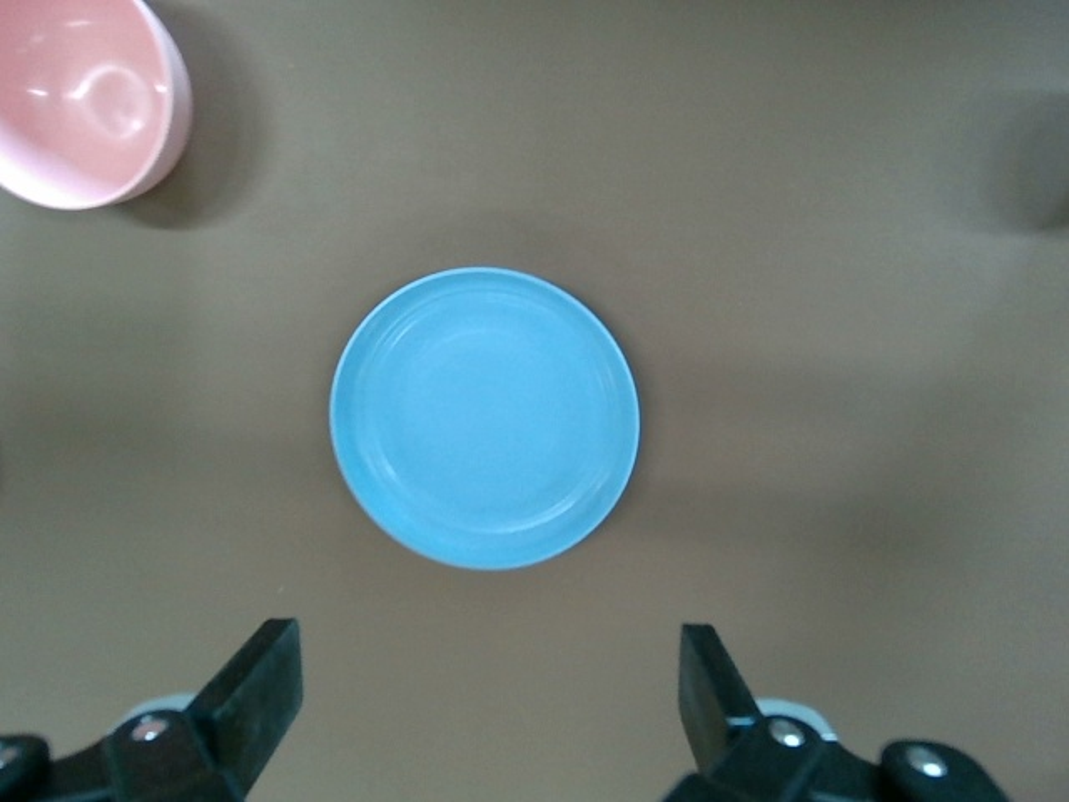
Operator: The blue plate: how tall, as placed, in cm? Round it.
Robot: 2 centimetres.
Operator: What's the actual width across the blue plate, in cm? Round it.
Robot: 20 centimetres.
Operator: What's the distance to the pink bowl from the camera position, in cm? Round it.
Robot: 40 centimetres.
